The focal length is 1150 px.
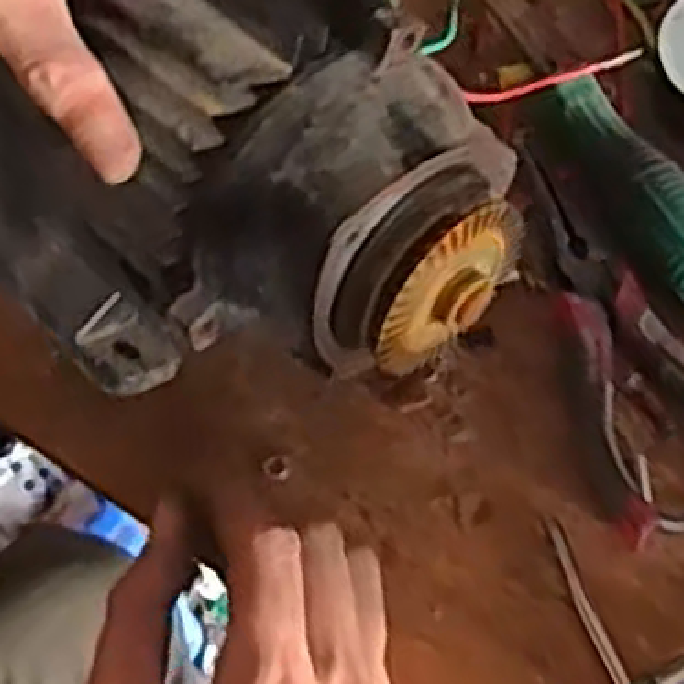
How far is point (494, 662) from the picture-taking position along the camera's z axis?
0.364 metres

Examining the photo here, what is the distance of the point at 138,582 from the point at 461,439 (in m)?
0.118

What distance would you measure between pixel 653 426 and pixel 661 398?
10 millimetres

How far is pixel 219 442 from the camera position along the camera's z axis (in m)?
0.407

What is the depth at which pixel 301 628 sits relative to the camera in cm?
32.2

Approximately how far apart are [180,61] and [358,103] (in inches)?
1.84

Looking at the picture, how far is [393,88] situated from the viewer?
309 millimetres

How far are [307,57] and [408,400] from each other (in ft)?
0.464

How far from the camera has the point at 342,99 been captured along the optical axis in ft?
1.000

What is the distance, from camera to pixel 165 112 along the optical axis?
1.012 ft

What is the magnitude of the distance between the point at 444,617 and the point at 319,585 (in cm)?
5.6

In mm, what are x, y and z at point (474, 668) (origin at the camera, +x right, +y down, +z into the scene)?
(42, 104, 365)

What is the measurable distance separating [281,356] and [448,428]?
0.063m

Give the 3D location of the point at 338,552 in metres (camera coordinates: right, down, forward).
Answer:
(0.000, 0.063, 0.348)

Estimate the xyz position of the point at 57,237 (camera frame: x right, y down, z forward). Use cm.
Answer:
(-8.5, -3.2, 36.7)

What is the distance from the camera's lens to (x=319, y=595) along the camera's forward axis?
337 mm

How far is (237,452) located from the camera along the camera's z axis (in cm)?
40.7

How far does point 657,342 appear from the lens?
391mm
